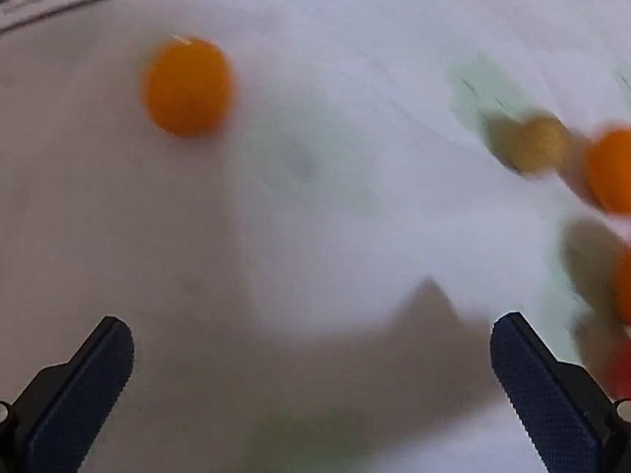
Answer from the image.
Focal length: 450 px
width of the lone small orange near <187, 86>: 3.8 centimetres
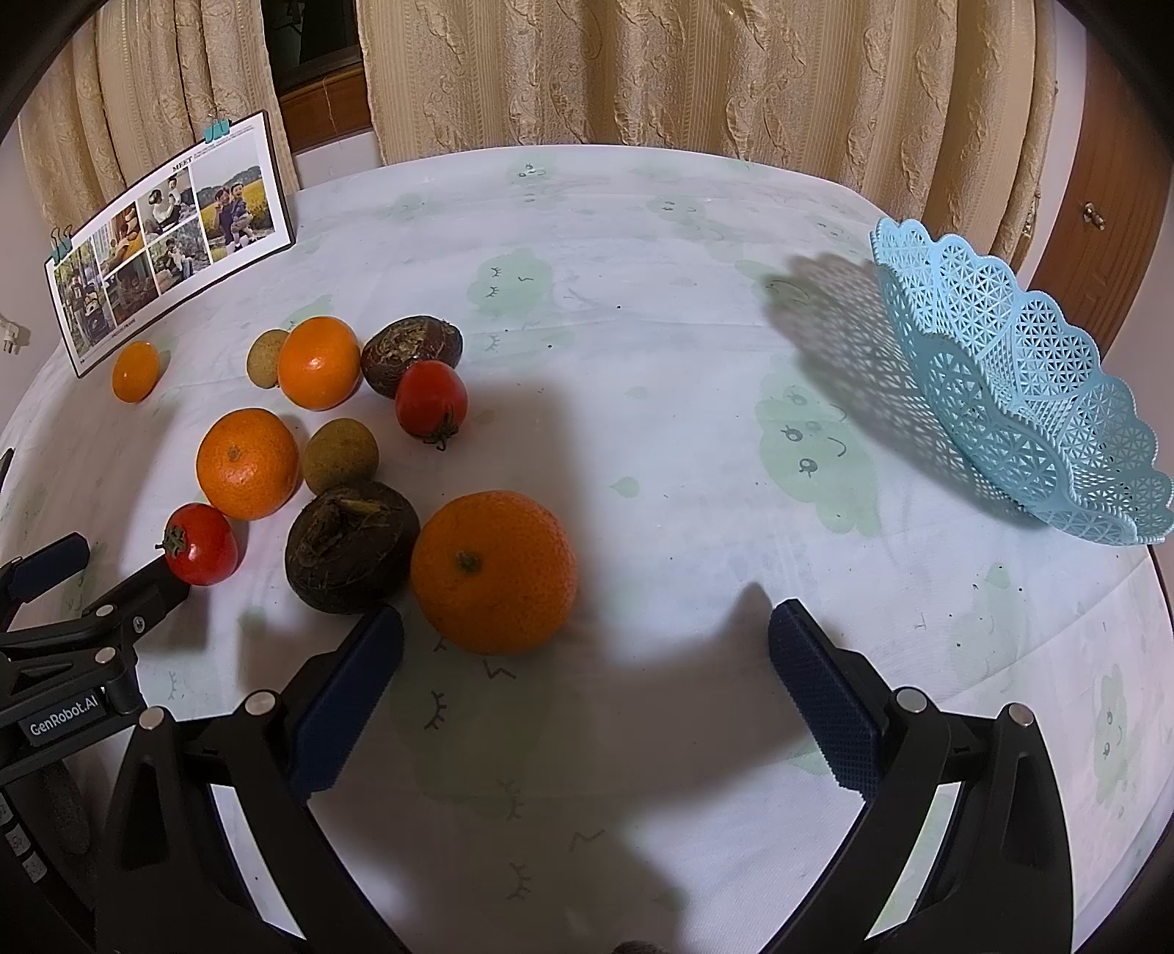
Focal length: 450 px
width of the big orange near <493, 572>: 3.8 centimetres
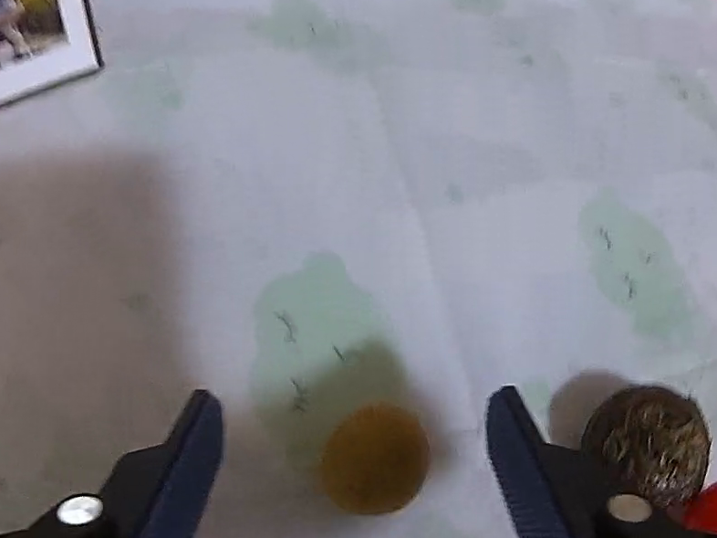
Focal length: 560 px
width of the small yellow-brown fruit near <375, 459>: 2.6 centimetres
